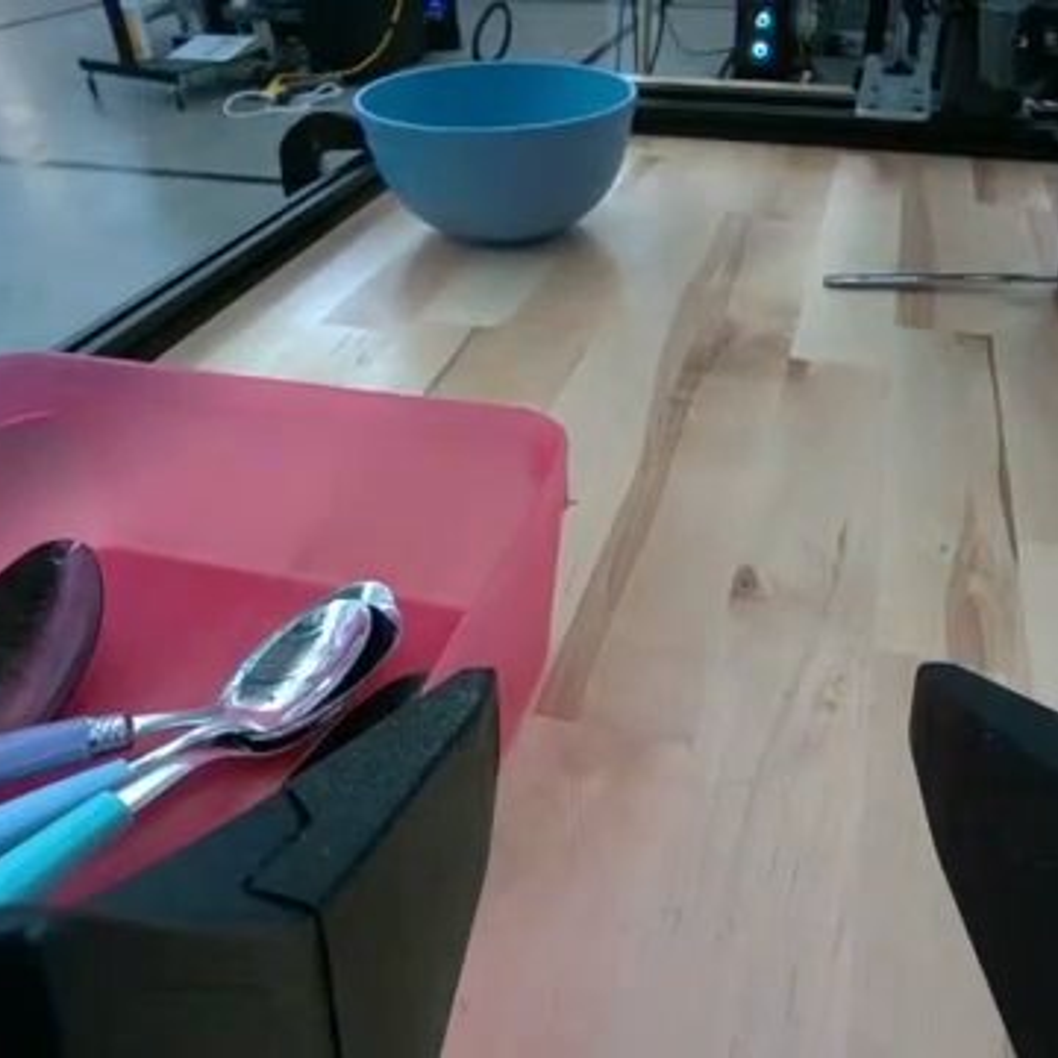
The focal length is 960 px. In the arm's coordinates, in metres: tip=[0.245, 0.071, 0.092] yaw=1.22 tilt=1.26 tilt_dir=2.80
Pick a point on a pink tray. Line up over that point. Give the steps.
Pink tray: pixel (254, 489)
Where the gripper would land: below the image
Offset right in the image ≈ -0.122 m
Offset up in the image ≈ 0.160 m
Image right, in the arm's axes = (cos(yaw), sin(yaw)) = (cos(1.22), sin(1.22)) = (0.344, 0.939)
Image up, in the arm's axes = (-sin(yaw), cos(yaw)) = (-0.939, 0.344)
Move = offset right × image right + offset up × image up = -0.122 × (0.344, 0.939) + 0.160 × (-0.939, 0.344) = (-0.192, -0.060) m
Goal = tip + move = (0.245, 0.071) + (-0.192, -0.060) = (0.053, 0.011) m
Length of the move = √((-0.192)² + (-0.060)²) = 0.201 m
Lined up before the move (within 0.02 m)? 0.201 ≥ 0.02, so no
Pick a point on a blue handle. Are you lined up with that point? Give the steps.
Blue handle: pixel (27, 871)
Where the gripper would land: below the image
Offset right in the image ≈ -0.136 m
Offset up in the image ≈ 0.037 m
Image right, in the arm's axes = (cos(yaw), sin(yaw)) = (cos(1.22), sin(1.22)) = (0.344, 0.939)
Image up, in the arm's axes = (-sin(yaw), cos(yaw)) = (-0.939, 0.344)
Move = offset right × image right + offset up × image up = -0.136 × (0.344, 0.939) + 0.037 × (-0.939, 0.344) = (-0.082, -0.115) m
Goal = tip + move = (0.245, 0.071) + (-0.082, -0.115) = (0.163, -0.044) m
Length of the move = √((-0.082)² + (-0.115)²) = 0.141 m
Lined up (within 0.02 m)? 0.141 ≥ 0.02, so no
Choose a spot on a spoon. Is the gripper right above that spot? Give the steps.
Spoon: pixel (7, 665)
Where the gripper would land: below the image
Offset right in the image ≈ -0.171 m
Offset up in the image ≈ 0.097 m
Image right, in the arm's axes = (cos(yaw), sin(yaw)) = (cos(1.22), sin(1.22)) = (0.344, 0.939)
Image up, in the arm's axes = (-sin(yaw), cos(yaw)) = (-0.939, 0.344)
Move = offset right × image right + offset up × image up = -0.171 × (0.344, 0.939) + 0.097 × (-0.939, 0.344) = (-0.150, -0.127) m
Goal = tip + move = (0.245, 0.071) + (-0.150, -0.127) = (0.095, -0.056) m
Length of the move = √((-0.150)² + (-0.127)²) = 0.197 m
Lined up (within 0.02 m)? 0.197 ≥ 0.02, so no
